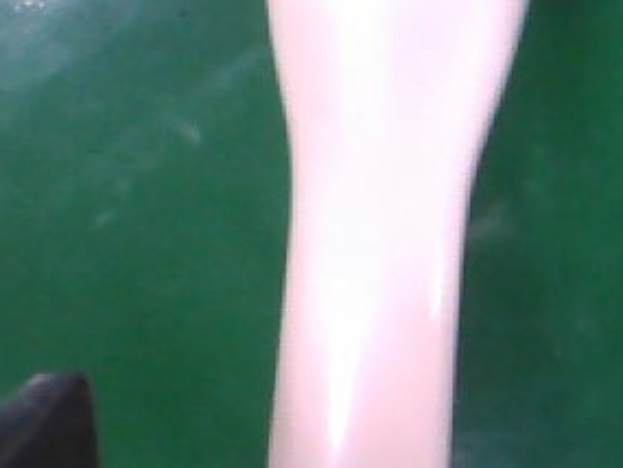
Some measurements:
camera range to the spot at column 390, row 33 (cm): 14.1
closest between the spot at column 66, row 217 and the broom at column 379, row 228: broom at column 379, row 228
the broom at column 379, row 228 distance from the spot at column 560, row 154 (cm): 7.4
